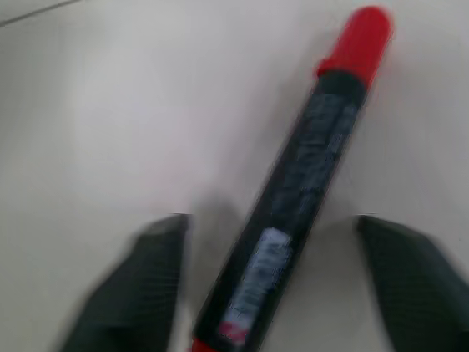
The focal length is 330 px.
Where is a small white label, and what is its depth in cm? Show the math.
Pixel: (272, 252)
Endpoints: (231, 340), (281, 231)
Span in the image = √((281 − 231)² + (340 − 231)²) = 120 px
Real span ≈ 3.1 cm
Depth = focal length × real span / span in the image = 330 × 3.1 / 120 = 8.5 cm
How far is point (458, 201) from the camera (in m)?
0.105
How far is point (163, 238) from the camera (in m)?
0.085
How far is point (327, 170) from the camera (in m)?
0.096
